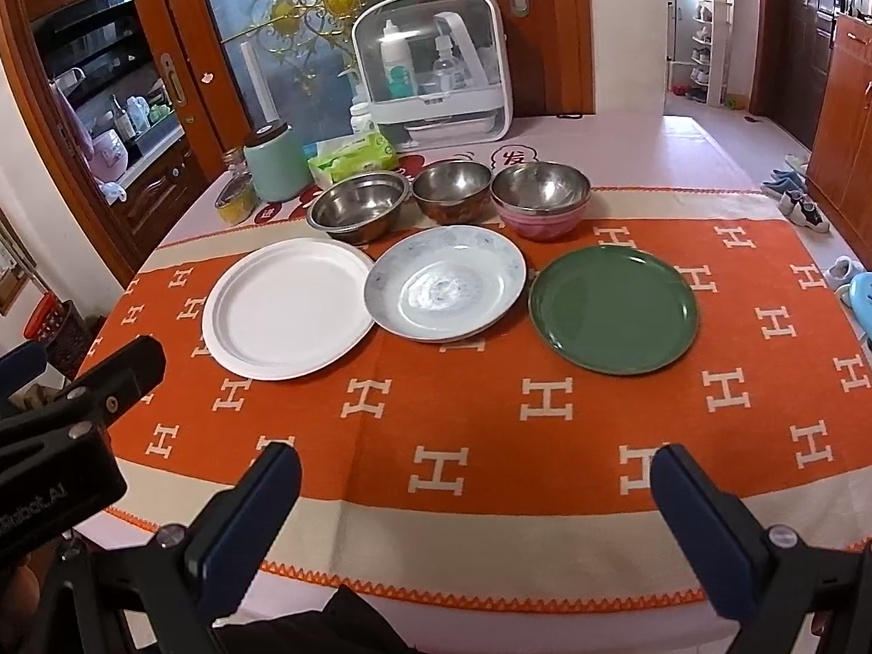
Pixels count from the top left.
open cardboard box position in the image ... Can't see any open cardboard box
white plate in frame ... Yep
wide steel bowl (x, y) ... 359,207
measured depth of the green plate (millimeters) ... 416
